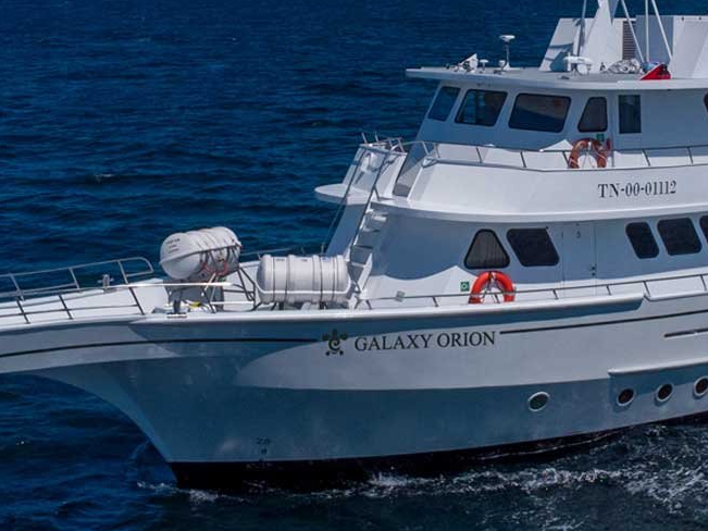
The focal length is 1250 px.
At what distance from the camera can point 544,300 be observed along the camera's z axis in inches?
685

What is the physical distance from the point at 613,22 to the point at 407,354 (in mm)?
7229

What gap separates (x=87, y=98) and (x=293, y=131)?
14858 mm

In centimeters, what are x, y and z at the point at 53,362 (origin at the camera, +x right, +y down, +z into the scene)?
(-375, 123, 1651)

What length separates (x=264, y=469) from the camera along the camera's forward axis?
17659 mm

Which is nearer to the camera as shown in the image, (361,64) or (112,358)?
(112,358)

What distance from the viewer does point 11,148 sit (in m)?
43.8

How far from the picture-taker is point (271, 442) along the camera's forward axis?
17.5 m

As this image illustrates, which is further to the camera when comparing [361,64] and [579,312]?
[361,64]

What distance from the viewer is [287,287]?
55.5ft

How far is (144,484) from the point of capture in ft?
60.9

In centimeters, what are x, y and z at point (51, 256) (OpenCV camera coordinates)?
(-669, -22, 2922)

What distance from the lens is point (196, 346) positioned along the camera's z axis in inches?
653

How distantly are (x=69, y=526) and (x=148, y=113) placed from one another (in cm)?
3592

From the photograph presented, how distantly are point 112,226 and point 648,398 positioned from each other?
56.1 ft

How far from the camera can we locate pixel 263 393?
55.9 feet

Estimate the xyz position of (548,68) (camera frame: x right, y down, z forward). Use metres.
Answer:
(3.30, -3.34, 20.75)

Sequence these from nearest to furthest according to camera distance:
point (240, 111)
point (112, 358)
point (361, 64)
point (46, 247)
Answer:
1. point (112, 358)
2. point (46, 247)
3. point (240, 111)
4. point (361, 64)

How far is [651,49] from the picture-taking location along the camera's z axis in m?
20.3

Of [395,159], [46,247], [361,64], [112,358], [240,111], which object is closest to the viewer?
[112,358]

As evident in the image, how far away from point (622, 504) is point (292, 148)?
26.9 meters

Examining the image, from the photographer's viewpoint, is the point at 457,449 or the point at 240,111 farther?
the point at 240,111

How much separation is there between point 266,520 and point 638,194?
23.8ft
